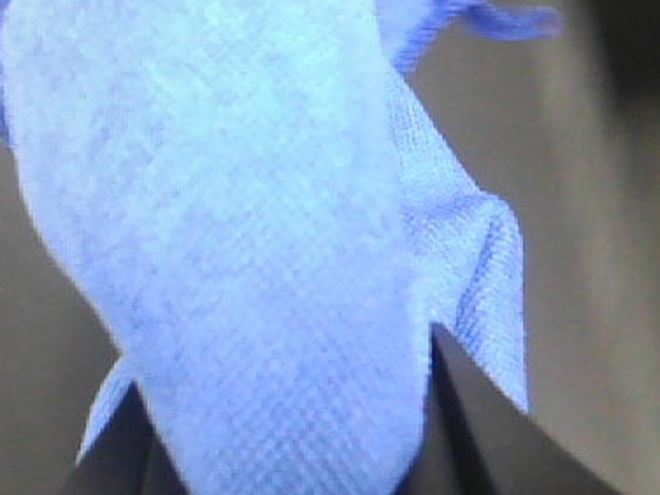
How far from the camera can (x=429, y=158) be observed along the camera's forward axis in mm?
171

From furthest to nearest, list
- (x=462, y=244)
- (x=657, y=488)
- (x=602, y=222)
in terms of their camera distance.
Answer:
(x=602, y=222) > (x=657, y=488) > (x=462, y=244)

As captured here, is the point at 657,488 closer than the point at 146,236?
No

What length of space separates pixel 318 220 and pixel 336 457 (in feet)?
0.087

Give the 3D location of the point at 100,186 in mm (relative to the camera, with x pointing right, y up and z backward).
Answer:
(-27, 7, -101)

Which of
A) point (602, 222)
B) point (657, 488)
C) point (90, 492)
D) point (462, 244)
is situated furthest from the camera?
point (602, 222)

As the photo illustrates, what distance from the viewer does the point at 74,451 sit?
0.334 m

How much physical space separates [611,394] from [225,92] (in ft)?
0.942

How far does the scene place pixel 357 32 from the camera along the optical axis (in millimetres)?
115

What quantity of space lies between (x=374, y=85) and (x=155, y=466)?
56 millimetres

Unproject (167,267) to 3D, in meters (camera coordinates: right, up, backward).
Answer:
(-0.018, -0.002, -0.097)

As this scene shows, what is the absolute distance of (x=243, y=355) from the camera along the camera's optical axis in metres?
0.093

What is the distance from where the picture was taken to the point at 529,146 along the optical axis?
0.402 metres

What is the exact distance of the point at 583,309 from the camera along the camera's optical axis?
366 mm

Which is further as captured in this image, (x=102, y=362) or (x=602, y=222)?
(x=602, y=222)

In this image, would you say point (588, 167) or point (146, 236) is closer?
point (146, 236)

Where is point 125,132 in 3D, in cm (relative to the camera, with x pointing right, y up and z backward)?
(-2.4, 1.4, -10.1)

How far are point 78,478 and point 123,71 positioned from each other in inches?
1.80

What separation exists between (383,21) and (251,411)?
3.55 inches

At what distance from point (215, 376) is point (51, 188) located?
0.032 m

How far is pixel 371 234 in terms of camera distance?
103mm

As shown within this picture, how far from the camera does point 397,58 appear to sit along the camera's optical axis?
0.524 ft

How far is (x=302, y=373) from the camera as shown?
93mm
